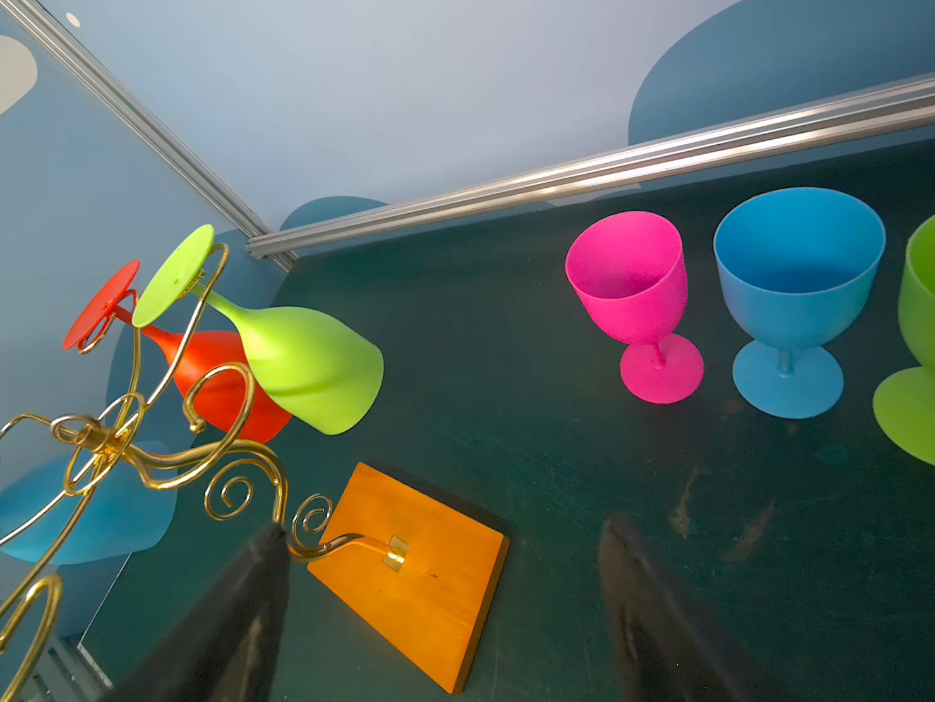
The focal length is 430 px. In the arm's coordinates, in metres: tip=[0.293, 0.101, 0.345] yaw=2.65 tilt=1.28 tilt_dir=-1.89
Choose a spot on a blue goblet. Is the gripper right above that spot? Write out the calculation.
Blue goblet: pixel (800, 243)
Going straight down, the gripper lands at: (660, 675)
Offset right in the picture ≈ 0.185 m
Offset up in the picture ≈ 0.205 m
Picture right, in the arm's axes = (cos(yaw), sin(yaw)) = (cos(2.65), sin(2.65)) = (-0.882, 0.472)
Picture up, in the arm's axes = (-sin(yaw), cos(yaw)) = (-0.472, -0.882)
Move = offset right · picture right + offset up · picture up = 0.185 · (-0.882, 0.472) + 0.205 · (-0.472, -0.882) = (-0.260, -0.093) m
Goal = tip + move = (0.293, 0.101) + (-0.260, -0.093) = (0.033, 0.008) m
Distance to move = √((-0.260)² + (-0.093)²) = 0.276 m
Lined up (within 0.02 m)? 0.276 ≥ 0.02, so no
